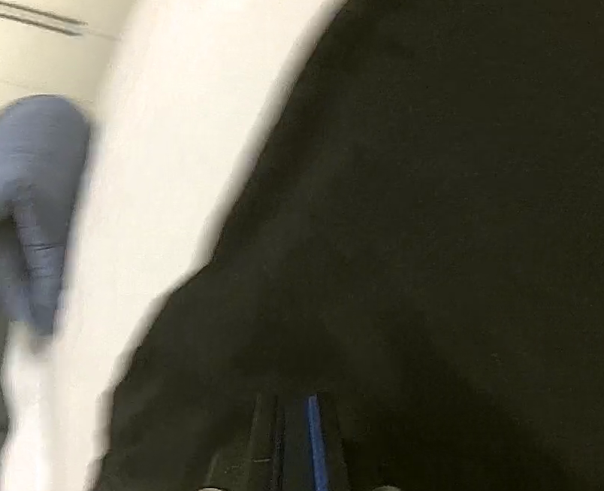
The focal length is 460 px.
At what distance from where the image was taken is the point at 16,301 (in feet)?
2.988

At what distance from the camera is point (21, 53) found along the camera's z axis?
212.2cm

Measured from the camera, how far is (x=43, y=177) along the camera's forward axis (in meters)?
0.816

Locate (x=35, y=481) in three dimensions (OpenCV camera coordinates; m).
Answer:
(-0.707, 0.598, 0.946)

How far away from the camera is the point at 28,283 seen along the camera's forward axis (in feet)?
2.978

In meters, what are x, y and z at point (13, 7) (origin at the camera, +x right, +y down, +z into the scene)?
(-1.592, -1.398, 1.969)

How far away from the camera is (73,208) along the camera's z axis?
2.904ft

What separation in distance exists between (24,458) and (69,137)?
89.6 cm

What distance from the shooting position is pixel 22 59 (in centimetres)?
213.9

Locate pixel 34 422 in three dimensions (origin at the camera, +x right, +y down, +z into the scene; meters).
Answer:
(-0.763, 0.480, 1.079)

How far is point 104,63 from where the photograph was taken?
228.5 cm

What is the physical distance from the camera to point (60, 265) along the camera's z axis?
2.865 feet

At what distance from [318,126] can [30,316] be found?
98.2 cm

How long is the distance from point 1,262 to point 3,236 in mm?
64

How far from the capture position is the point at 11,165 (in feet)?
2.549
